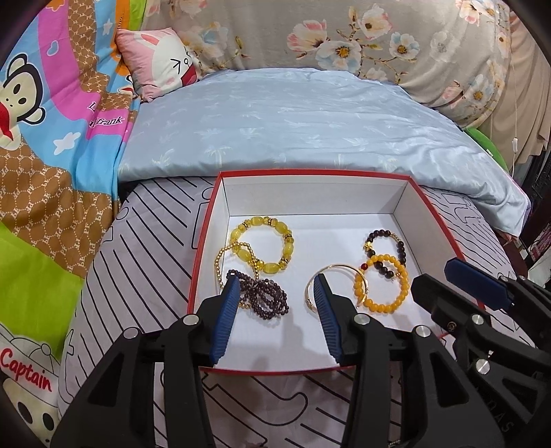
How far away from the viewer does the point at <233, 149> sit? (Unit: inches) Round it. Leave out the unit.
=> 12
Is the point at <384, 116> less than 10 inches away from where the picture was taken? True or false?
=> False.
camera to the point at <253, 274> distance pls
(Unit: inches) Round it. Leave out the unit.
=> 8
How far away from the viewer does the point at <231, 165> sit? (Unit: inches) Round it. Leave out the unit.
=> 11
